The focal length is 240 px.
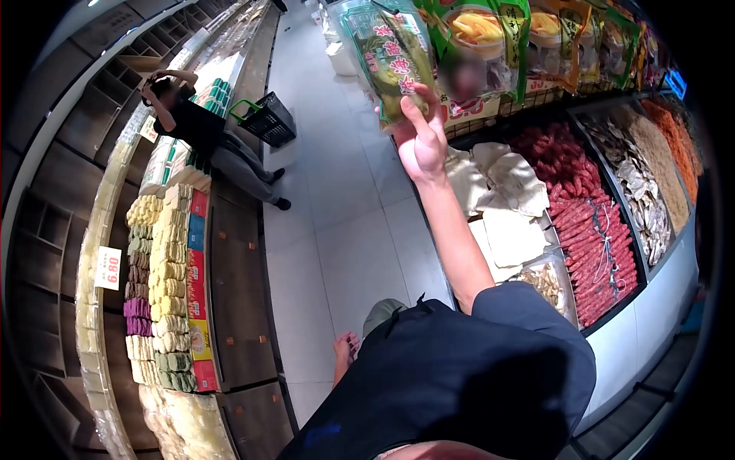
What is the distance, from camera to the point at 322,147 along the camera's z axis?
225.1 cm

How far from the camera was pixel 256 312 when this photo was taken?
1760 mm

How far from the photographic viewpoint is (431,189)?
1.105ft

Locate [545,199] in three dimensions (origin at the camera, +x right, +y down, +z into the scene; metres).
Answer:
(0.626, -0.104, 0.575)

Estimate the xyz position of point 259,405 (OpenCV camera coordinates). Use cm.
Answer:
(-74.5, 138.3, 137.7)

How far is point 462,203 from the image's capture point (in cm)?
67.5

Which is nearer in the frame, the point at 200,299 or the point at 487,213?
the point at 487,213

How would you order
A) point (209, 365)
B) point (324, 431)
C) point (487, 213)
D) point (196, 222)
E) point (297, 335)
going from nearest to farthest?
point (324, 431), point (487, 213), point (209, 365), point (196, 222), point (297, 335)

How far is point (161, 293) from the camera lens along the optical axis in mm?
1122

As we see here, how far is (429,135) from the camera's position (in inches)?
11.33

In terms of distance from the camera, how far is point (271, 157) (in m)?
2.595

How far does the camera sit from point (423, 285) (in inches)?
60.79

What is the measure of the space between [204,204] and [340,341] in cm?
159.1

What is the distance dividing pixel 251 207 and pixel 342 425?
2165mm

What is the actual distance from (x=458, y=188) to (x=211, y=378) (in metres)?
1.745

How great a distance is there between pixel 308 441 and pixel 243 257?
1.773m

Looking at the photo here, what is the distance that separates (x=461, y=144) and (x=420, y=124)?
588mm

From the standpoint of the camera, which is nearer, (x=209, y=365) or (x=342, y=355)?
(x=342, y=355)

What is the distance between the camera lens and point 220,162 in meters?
1.678

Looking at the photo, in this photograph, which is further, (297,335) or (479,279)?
(297,335)

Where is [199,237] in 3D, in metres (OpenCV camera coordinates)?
(-1.153, 0.046, 1.483)

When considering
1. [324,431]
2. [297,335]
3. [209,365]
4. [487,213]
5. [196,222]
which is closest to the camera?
[324,431]

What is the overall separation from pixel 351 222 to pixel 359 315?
718 mm
